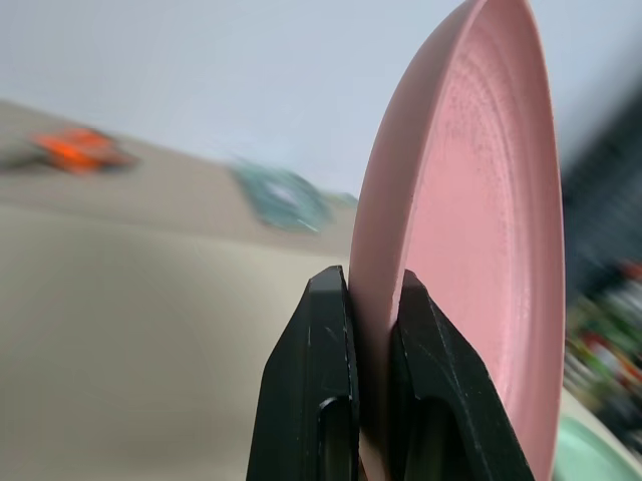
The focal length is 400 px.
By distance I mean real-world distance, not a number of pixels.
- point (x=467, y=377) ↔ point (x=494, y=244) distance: 0.157 metres
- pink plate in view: yes
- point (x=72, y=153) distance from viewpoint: 0.414 metres
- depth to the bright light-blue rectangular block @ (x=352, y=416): bright light-blue rectangular block not found
